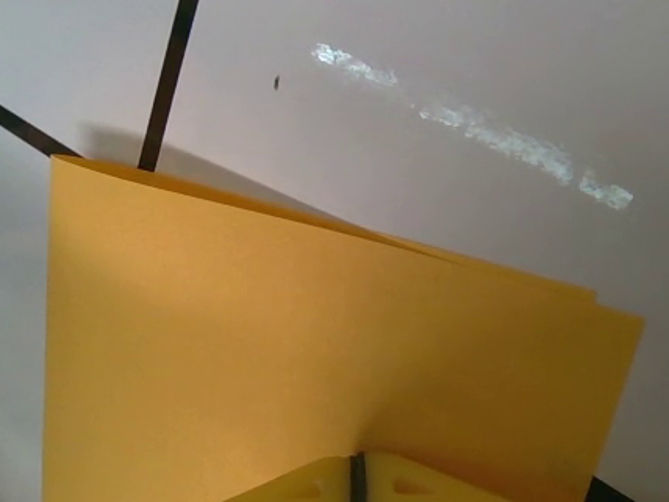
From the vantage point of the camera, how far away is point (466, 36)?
0.253ft

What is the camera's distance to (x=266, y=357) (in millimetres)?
95

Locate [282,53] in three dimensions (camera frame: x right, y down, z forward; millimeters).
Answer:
(-8, -29, 90)

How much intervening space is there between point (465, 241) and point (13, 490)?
0.124m

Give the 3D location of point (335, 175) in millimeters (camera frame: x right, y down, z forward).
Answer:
(0, -11, 89)

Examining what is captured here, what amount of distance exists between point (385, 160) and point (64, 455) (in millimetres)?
90

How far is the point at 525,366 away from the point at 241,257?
0.144ft

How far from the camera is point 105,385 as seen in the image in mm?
113

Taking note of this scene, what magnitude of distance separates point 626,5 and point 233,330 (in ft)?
0.226

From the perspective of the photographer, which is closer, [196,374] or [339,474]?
[339,474]

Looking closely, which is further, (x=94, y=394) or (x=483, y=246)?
(x=94, y=394)

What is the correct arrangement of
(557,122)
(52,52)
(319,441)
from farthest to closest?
1. (52,52)
2. (319,441)
3. (557,122)

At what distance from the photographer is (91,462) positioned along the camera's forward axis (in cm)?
11.9

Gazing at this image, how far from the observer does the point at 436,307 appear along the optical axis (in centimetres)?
8.2

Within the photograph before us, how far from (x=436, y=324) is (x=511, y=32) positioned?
38 mm

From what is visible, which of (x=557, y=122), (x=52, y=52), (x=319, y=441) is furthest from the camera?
(x=52, y=52)

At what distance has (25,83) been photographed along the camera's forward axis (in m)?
0.120

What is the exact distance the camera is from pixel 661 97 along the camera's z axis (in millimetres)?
67

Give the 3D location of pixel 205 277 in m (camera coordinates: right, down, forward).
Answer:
(-0.020, 0.004, 0.098)

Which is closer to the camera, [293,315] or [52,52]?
[293,315]

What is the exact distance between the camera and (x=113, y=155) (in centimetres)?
11.1

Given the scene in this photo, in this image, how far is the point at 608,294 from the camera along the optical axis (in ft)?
0.239

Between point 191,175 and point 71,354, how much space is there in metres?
0.043
